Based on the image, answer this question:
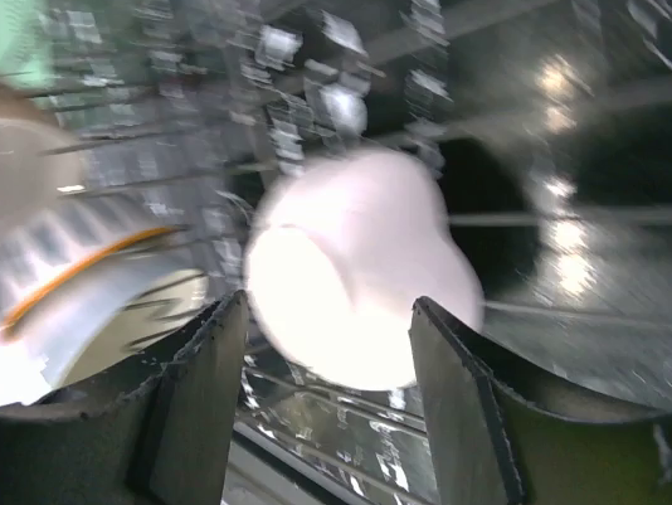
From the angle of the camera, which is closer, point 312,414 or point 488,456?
point 488,456

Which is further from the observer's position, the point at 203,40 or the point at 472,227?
the point at 203,40

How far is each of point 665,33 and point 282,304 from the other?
0.137 m

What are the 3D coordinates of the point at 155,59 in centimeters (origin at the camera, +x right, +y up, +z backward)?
(-11.4, 12.2, -30.6)

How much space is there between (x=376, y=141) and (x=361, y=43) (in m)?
0.039

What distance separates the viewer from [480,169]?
6.90 inches

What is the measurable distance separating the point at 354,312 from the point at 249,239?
0.553 feet

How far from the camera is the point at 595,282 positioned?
16.1 centimetres

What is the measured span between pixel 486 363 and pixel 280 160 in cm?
18.7

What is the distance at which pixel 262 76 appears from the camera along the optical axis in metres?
0.239

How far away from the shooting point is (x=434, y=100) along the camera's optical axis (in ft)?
0.581

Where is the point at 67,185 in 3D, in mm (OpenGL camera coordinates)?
(-158, 39, -285)

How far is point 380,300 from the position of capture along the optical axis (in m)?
0.154

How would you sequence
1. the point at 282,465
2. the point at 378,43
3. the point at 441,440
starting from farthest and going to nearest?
the point at 282,465
the point at 378,43
the point at 441,440

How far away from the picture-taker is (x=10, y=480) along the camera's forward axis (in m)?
0.048

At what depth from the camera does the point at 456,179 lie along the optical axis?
0.184m

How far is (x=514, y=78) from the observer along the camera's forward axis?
0.154 m

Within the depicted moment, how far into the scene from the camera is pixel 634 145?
0.137 metres

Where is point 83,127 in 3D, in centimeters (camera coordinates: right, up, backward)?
(-23.3, 11.5, -44.6)

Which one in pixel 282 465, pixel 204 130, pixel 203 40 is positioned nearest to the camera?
pixel 203 40

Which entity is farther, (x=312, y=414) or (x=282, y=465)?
(x=282, y=465)

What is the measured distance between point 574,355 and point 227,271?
0.238 meters
